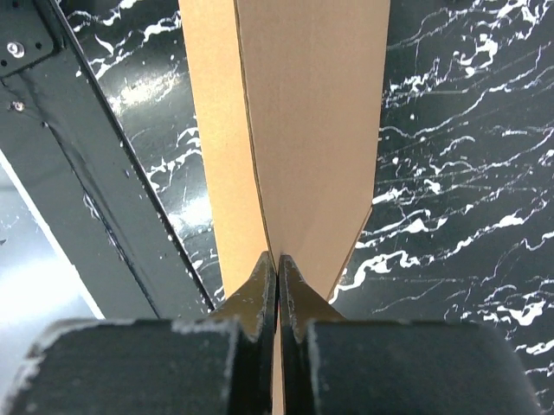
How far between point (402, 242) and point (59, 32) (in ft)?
1.387

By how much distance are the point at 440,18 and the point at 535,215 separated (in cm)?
24.4

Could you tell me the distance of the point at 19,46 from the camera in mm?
327

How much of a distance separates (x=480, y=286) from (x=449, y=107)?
215 mm

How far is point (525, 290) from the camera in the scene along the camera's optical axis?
1.333 ft

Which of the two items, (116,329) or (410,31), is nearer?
(116,329)

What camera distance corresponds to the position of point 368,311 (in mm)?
409

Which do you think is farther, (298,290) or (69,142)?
(69,142)

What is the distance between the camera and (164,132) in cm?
35.9

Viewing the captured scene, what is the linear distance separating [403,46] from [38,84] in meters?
0.375

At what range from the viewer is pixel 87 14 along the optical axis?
33.3cm

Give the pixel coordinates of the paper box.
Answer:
(311, 130)

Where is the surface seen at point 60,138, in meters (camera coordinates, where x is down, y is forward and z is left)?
(-0.077, 0.355, 0.233)

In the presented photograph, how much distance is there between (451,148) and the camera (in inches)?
14.47

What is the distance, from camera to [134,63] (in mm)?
343

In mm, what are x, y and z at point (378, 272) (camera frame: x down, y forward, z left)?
(72, 398, -115)

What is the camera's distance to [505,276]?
15.83 inches

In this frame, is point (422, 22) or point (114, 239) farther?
point (114, 239)
